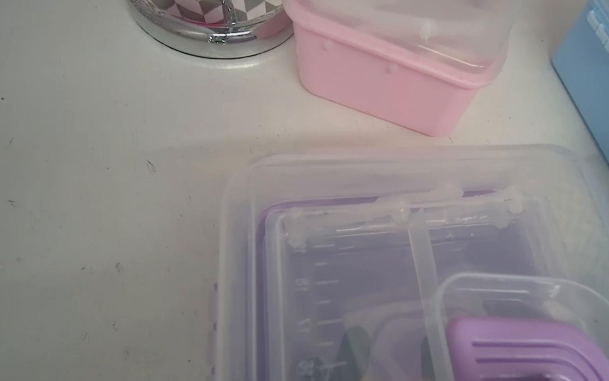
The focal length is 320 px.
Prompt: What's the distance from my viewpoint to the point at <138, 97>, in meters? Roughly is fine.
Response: 0.28 meters.

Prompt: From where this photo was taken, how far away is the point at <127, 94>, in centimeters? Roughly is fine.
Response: 29 centimeters.

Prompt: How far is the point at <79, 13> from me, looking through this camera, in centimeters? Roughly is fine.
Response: 32 centimeters.

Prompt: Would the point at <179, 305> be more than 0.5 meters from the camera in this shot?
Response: No.

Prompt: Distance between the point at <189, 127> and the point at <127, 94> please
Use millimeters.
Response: 56 millimeters.

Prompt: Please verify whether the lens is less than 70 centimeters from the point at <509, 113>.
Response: Yes.

